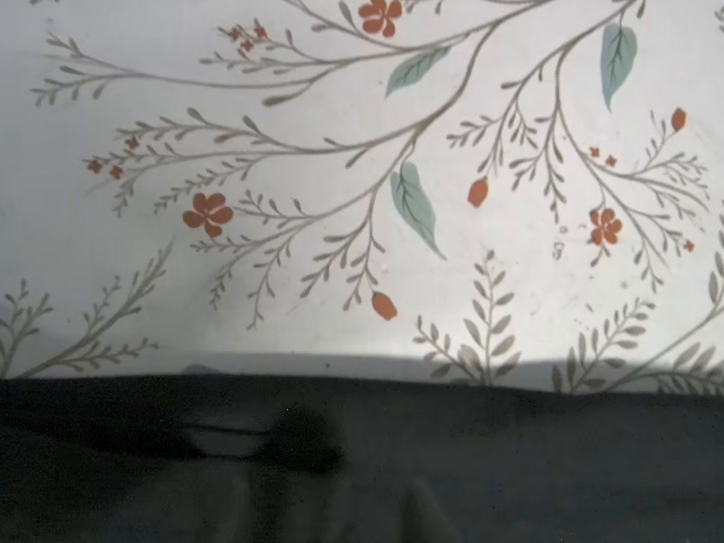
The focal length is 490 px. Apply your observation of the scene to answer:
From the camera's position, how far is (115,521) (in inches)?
5.28

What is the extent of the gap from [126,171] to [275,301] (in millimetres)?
62

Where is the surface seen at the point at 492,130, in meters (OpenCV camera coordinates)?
(0.046, -0.047, 0.175)

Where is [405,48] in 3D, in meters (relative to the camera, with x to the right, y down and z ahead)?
(0.015, -0.075, 0.171)

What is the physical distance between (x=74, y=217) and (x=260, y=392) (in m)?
0.078

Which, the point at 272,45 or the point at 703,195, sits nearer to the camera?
the point at 272,45

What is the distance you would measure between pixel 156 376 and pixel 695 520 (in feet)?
0.575

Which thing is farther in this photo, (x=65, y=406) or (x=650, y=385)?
(x=650, y=385)

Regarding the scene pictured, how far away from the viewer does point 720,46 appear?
19.6cm

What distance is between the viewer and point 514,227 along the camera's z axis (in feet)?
0.573

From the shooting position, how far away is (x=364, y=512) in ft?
0.494

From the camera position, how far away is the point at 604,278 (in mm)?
180

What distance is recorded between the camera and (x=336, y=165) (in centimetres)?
16.3

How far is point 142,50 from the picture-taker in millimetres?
153

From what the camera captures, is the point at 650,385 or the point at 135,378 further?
the point at 650,385

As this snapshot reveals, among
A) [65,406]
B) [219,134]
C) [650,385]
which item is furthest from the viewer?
[650,385]

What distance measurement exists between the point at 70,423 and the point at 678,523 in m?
0.189

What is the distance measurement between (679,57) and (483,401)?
146 millimetres

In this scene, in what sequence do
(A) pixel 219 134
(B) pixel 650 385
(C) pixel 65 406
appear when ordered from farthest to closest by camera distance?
(B) pixel 650 385
(A) pixel 219 134
(C) pixel 65 406

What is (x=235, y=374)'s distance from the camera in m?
0.153

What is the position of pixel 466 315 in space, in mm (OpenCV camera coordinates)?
(35, 13, 169)

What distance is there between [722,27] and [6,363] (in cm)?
27.8

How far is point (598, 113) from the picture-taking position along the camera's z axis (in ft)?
0.603
